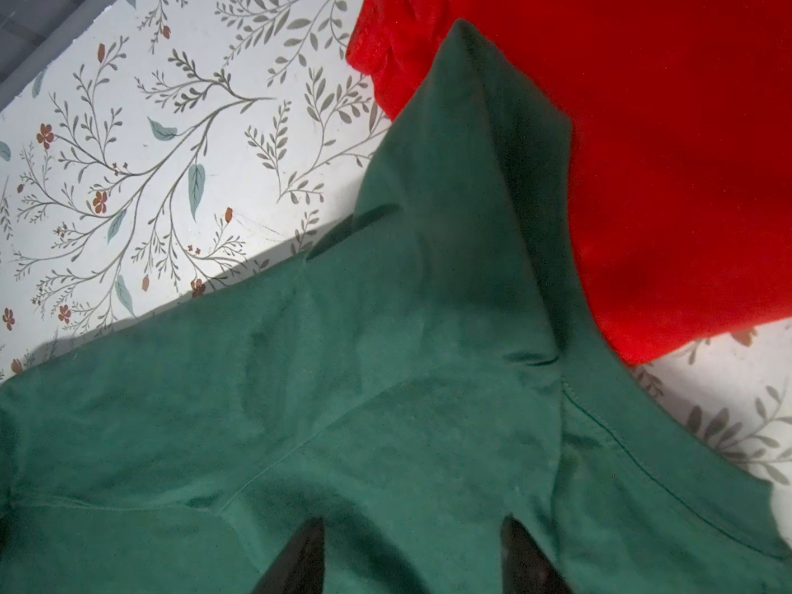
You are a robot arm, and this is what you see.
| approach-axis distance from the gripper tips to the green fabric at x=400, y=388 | 9 cm |
